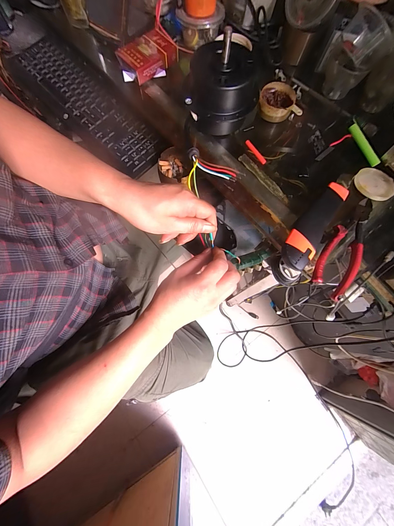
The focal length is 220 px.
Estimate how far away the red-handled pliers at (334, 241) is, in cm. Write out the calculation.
Edge pixels: (362, 200), (320, 283)
Real span across the line of sight ≈ 12.2 cm
Span in pixels = √((362 - 320)² + (283 - 200)²) = 93 px
Depth = focal length × real span / span in pixels = 220 × 12.2 / 93 = 28.9 cm
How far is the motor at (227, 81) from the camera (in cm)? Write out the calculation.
Edge pixels: (230, 26), (213, 136)
Real span across the line of sight ≈ 15.5 cm
Span in pixels = √((230 - 213)² + (136 - 26)²) = 111 px
Depth = focal length × real span / span in pixels = 220 × 15.5 / 111 = 30.7 cm
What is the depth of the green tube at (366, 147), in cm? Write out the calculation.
Edge pixels: (351, 125), (377, 165)
Real span across the line of sight ≈ 7.1 cm
Span in pixels = √((377 - 351)² + (165 - 125)²) = 48 px
Depth = focal length × real span / span in pixels = 220 × 7.1 / 48 = 32.5 cm
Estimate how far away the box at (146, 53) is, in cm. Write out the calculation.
Edge pixels: (123, 77), (176, 48)
Real span across the line of sight ≈ 10.2 cm
Span in pixels = √((176 - 123)² + (77 - 48)²) = 60 px
Depth = focal length × real span / span in pixels = 220 × 10.2 / 60 = 37.4 cm
